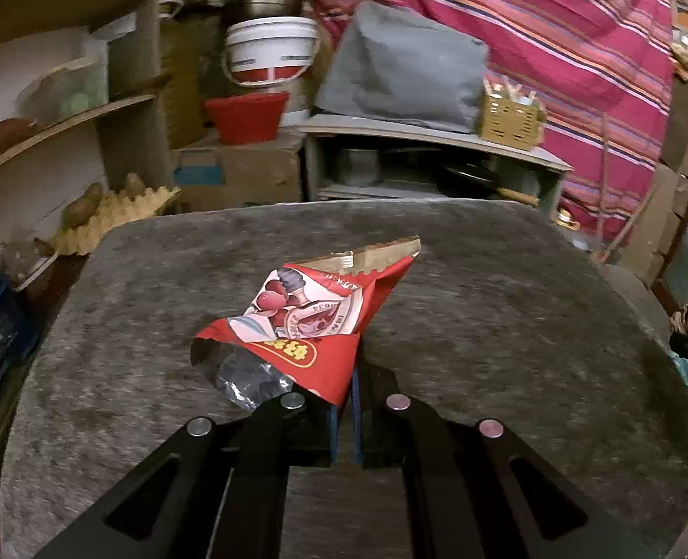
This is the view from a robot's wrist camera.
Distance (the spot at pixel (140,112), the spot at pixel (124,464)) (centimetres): 74.9
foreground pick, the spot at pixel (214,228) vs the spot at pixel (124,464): spot at pixel (124,464)
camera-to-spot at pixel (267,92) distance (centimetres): 74.9
